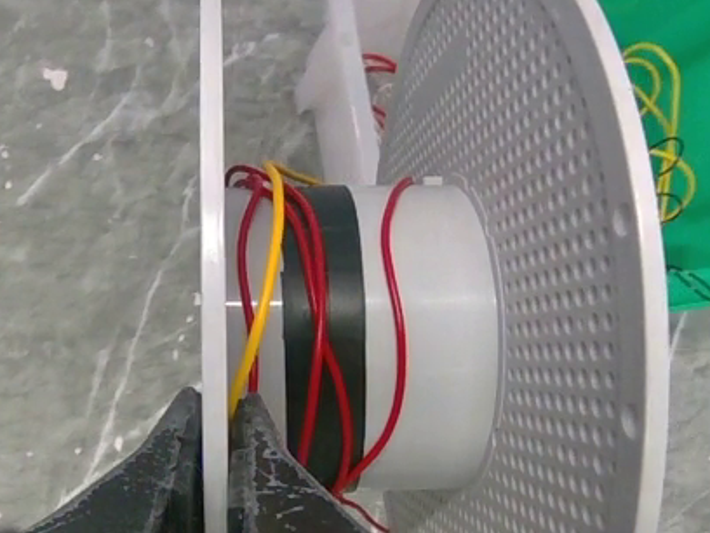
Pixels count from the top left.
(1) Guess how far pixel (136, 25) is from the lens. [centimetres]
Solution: 39.8
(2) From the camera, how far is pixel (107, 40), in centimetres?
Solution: 39.1
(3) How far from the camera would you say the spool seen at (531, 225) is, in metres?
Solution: 0.156
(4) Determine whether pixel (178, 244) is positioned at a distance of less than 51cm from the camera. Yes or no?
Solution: yes
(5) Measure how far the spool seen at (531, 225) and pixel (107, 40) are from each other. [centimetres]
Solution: 30.9
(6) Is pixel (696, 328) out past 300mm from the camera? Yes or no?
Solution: yes
